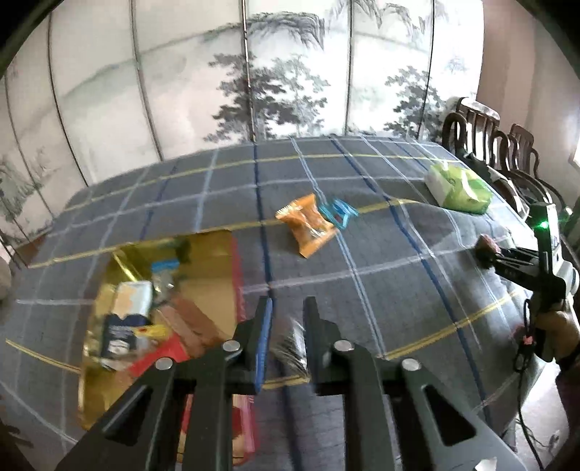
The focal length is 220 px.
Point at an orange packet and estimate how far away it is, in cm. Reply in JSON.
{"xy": [311, 229], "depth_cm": 28.3}
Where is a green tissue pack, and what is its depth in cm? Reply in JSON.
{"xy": [456, 187], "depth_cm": 32.2}
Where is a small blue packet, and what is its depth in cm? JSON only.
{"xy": [341, 211], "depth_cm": 30.8}
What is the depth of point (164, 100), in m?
0.733
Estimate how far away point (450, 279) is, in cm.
24.4
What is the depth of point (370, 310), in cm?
22.8
